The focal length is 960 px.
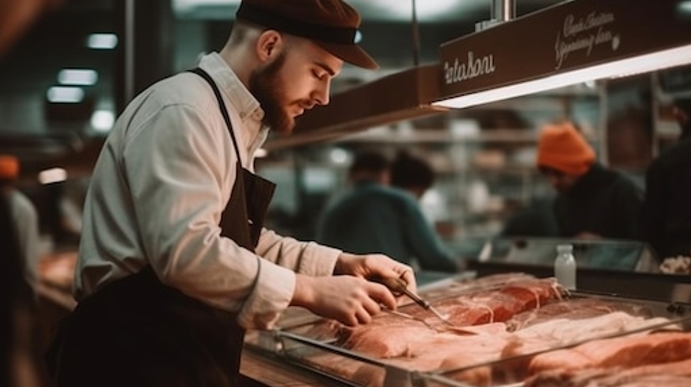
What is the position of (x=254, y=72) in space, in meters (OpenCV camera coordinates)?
(-0.25, -0.33, 2.60)

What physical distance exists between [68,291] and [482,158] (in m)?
5.53

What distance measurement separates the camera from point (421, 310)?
117 inches

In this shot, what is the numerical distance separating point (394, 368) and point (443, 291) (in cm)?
123

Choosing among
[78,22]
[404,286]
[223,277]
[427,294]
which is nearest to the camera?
[223,277]

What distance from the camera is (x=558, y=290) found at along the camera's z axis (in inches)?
120

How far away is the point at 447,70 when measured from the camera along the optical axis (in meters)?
2.79

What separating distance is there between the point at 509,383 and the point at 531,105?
9.17 metres

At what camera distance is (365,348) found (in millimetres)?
2604

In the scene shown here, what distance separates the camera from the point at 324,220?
6.38m

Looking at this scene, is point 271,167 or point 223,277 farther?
point 271,167

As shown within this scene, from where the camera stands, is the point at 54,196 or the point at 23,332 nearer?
the point at 23,332

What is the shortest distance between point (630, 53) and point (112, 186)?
1.29 metres

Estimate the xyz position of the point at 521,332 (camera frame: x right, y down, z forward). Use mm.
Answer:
(486, 383, 2651)

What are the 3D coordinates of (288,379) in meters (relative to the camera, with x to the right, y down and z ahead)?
(-0.16, 0.53, 2.73)

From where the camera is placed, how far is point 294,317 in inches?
128

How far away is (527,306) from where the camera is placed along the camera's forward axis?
2959 mm

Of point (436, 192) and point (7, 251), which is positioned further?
point (436, 192)

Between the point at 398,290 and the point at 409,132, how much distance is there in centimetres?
846

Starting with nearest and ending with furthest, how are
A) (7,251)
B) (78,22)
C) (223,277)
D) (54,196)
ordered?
(7,251), (223,277), (78,22), (54,196)

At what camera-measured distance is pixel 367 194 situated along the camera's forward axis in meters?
6.26

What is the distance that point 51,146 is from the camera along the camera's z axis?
37.6 ft

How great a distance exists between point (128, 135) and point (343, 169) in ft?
30.4
